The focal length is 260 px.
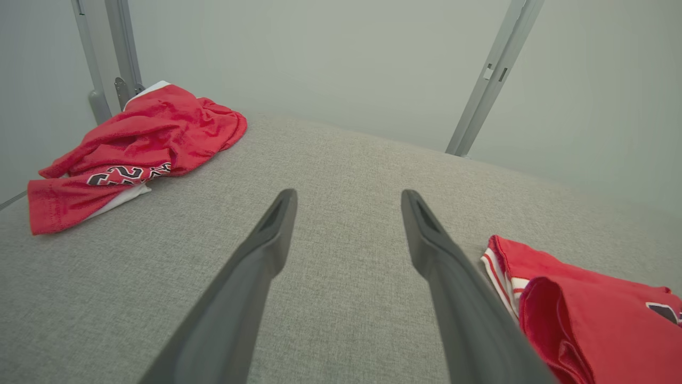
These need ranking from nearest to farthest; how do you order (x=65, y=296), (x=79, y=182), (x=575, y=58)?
(x=65, y=296)
(x=79, y=182)
(x=575, y=58)

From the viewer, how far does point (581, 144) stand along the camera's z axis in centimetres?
65.7

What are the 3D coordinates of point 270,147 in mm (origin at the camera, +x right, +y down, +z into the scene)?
(-92, -47, 339)

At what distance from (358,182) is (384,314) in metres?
0.15

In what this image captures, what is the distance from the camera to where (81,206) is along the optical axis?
0.651ft

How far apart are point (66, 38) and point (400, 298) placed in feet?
2.65

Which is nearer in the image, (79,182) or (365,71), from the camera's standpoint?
(79,182)

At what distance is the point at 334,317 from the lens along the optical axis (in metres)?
0.18

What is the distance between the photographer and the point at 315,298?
188 millimetres

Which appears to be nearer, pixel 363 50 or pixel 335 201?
pixel 335 201

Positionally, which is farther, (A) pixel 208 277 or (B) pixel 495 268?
(B) pixel 495 268

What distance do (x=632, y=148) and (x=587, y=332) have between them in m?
0.82

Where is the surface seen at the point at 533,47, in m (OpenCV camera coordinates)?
(0.423, -0.298, 0.556)

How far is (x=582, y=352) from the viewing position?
13.9 cm

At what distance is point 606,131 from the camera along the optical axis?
2.065ft

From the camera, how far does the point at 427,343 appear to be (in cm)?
17.7

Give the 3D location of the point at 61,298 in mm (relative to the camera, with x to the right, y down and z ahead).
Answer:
(-180, 74, 156)

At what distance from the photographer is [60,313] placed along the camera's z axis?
0.493ft

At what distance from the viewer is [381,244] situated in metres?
0.24

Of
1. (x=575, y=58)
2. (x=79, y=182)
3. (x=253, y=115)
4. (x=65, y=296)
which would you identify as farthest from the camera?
(x=575, y=58)

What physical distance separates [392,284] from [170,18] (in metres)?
0.76

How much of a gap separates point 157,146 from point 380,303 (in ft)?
0.85

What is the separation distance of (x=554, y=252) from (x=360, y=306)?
23.2cm
